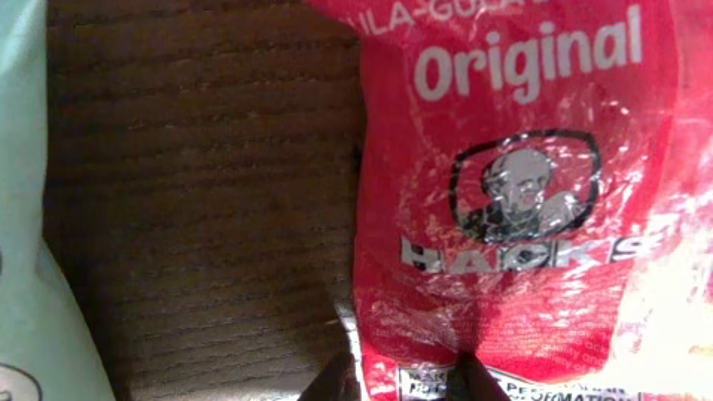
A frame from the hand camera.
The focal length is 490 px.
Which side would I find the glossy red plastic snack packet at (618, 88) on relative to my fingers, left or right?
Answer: Right
